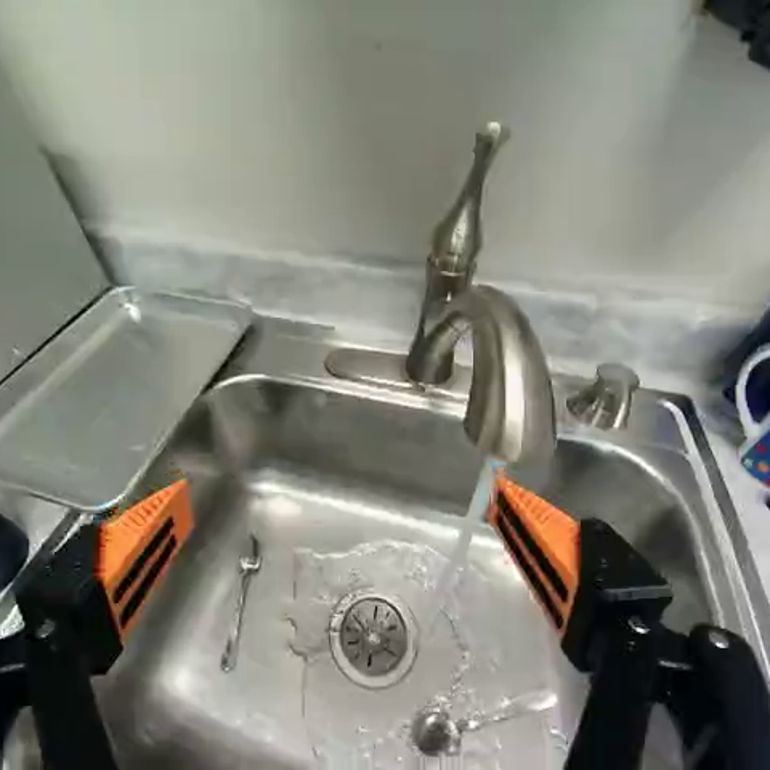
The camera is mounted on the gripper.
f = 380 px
1. Not the length, the width: how wide is the metal tray at (x=69, y=432)?
About 32.1 cm, judging by the image.
2. Where along the depth axis is the metal tray at (x=69, y=432), counting from the camera?
43.2 cm.
